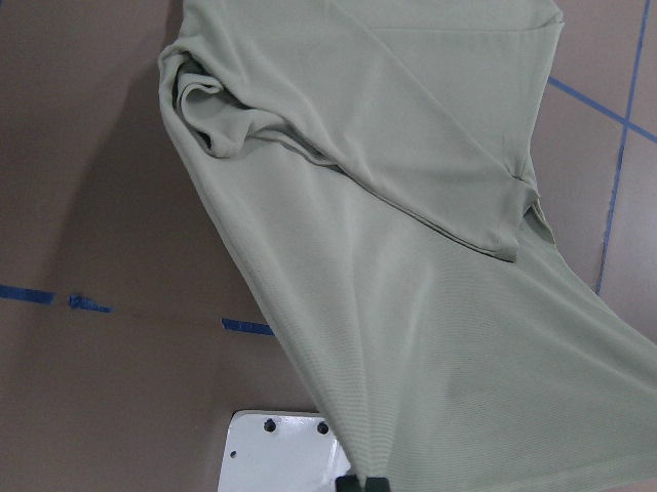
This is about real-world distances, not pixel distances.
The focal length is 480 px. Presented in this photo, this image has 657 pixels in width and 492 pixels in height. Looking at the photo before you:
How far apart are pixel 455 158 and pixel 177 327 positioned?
1.081 feet

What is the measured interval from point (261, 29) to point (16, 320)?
0.997 ft

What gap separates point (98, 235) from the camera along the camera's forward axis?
383 millimetres

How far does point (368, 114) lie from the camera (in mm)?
462

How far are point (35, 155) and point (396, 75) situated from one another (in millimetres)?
332

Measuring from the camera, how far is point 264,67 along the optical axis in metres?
0.40

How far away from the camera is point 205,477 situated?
42.4 cm

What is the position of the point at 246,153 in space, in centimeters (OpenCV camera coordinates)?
(-6.5, -7.5, 37.6)

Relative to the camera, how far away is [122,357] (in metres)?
0.39

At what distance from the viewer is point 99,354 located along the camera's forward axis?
1.265ft

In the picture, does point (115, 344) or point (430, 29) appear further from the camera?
point (430, 29)

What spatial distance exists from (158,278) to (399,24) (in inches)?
13.78

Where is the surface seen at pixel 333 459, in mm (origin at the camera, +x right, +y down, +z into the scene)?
(4, 203, 459)

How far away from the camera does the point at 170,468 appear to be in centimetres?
41.1

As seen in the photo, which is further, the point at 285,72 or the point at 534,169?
the point at 534,169

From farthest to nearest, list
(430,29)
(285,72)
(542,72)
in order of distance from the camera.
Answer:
(542,72)
(430,29)
(285,72)

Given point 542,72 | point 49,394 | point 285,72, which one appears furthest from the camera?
point 542,72

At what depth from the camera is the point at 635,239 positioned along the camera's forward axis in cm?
71.8

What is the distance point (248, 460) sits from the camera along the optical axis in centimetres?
43.3

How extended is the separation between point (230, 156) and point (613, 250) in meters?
0.59

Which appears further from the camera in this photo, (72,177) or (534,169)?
(534,169)

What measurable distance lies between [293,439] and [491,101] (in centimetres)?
42.4

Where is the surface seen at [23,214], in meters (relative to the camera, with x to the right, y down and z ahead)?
(-0.233, -0.026, 0.363)
